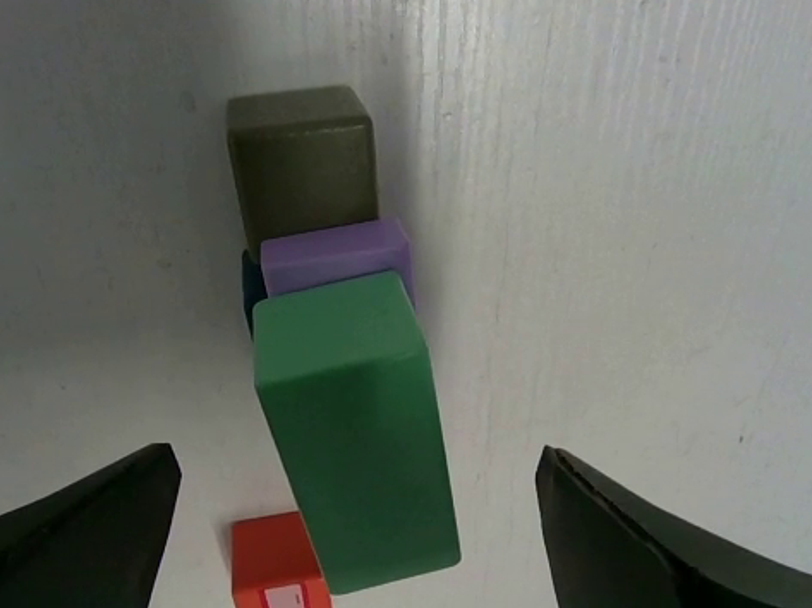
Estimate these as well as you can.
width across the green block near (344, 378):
2.9 centimeters.
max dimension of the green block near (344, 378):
6.3 centimeters.
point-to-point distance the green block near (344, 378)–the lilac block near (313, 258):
3.4 centimeters.
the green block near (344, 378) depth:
11.3 centimeters.
